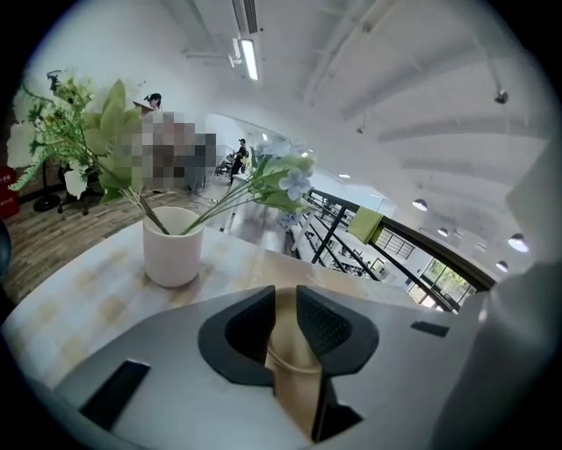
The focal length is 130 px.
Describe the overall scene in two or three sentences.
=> A wide-angle view shows a gripper over a table with a checked cloth in a bright indoor space with a white ceiling and hanging lights. A white pot of flowers and greenery stands on the table. Behind it are a wood-look floor, people in the background and a dark railing with something green draped over it.
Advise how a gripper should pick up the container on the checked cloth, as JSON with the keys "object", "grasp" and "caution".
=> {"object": "white pot with flowers", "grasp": "close the jaws gently around the sides of the pot, if they open wide enough", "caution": "keep it upright and avoid catching the stems and leaves"}
Which of pixel (381, 166) or the white vase seen at (174, 255) is the shorter distance from the camera? Tell me briefly.
=> The white vase seen at (174, 255).
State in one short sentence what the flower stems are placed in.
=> The flower stems are in a white cylindrical pot.
